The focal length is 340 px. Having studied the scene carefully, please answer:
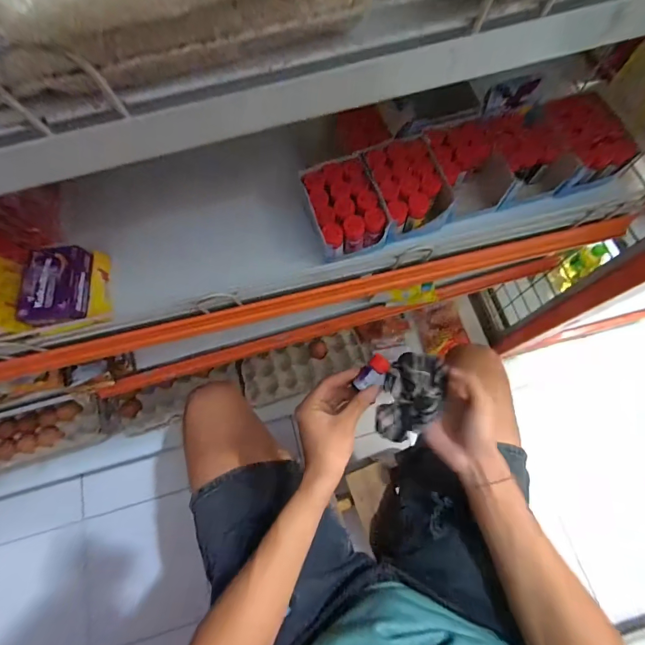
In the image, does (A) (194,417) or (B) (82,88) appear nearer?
(B) (82,88)

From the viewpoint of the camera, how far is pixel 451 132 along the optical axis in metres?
0.405

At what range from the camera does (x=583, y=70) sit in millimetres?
572

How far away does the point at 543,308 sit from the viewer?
2.364 ft

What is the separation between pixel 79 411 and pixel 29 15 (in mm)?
888

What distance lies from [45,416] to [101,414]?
0.120 meters

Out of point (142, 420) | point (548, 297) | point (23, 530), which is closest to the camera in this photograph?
point (548, 297)

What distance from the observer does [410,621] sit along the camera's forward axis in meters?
0.328

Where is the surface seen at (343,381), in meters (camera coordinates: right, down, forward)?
(0.027, 0.073, 0.420)

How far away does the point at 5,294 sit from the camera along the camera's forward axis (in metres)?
0.361

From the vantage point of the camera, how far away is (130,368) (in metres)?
0.587

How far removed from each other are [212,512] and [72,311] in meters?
0.301

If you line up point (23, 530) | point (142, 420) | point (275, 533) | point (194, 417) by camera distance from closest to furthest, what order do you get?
point (275, 533) < point (194, 417) < point (142, 420) < point (23, 530)

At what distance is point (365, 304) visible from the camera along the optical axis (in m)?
0.564

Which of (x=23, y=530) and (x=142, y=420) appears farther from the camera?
(x=23, y=530)

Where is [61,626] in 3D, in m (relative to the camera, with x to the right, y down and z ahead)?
(-0.645, 0.751, 0.833)

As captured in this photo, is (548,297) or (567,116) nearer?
(567,116)

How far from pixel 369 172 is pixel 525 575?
0.463 m

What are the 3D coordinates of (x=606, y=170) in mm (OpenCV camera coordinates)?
(340, -181, 402)

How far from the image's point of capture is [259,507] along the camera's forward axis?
1.524 feet

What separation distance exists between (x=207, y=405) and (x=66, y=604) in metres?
0.786

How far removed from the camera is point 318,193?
0.389 meters

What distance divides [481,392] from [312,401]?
0.666 feet
